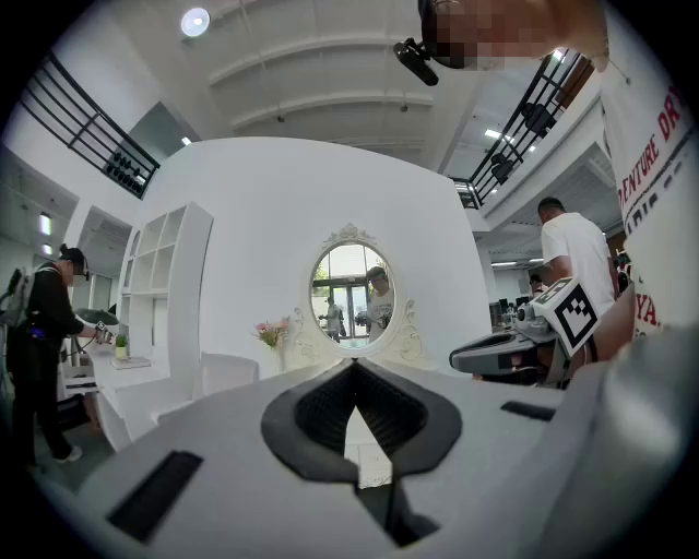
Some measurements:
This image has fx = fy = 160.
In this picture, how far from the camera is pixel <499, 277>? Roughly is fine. 153 inches.
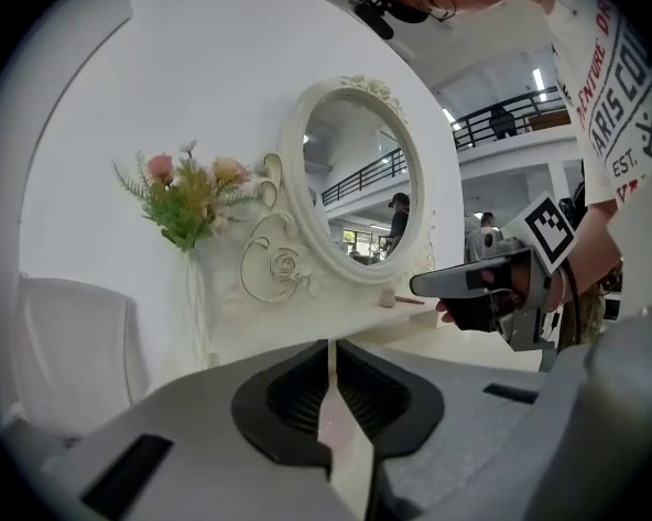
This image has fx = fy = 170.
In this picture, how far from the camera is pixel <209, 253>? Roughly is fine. 11 inches.
